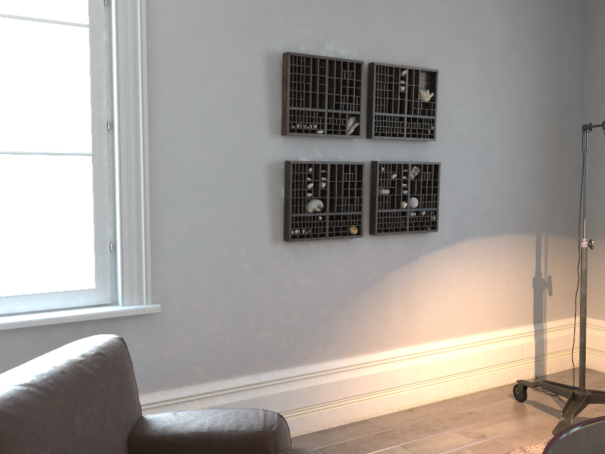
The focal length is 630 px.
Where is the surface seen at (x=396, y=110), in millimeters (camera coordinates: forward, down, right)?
(3547, -656, 531)

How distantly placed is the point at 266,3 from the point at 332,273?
4.74ft

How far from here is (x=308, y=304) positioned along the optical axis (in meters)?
3.38

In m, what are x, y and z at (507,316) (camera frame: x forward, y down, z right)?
(4.17, 0.59, 1.36)

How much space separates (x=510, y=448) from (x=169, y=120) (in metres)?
2.30

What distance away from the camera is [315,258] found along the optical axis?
3386mm

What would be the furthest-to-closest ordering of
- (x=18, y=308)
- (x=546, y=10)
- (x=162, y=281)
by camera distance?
(x=546, y=10), (x=162, y=281), (x=18, y=308)

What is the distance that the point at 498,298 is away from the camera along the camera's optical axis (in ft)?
13.5

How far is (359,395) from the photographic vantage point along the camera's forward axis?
3.54 metres

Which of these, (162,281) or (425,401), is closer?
(162,281)

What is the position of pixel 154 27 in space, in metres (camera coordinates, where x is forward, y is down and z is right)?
(2.88, -0.91, -0.67)

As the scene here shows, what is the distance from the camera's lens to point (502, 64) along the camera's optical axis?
4024 mm

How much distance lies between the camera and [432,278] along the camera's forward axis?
3813 mm

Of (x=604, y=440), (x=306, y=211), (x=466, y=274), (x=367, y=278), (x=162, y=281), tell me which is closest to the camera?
(x=604, y=440)

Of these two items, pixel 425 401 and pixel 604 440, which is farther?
pixel 425 401

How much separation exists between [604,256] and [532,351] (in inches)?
33.7

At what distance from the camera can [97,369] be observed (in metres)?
2.01

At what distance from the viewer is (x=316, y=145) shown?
3352 millimetres

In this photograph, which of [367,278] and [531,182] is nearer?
[367,278]

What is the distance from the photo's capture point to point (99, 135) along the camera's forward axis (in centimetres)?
282

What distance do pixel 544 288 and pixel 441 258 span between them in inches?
39.0

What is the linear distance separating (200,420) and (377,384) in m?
1.67

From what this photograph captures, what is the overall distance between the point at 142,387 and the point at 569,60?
139 inches
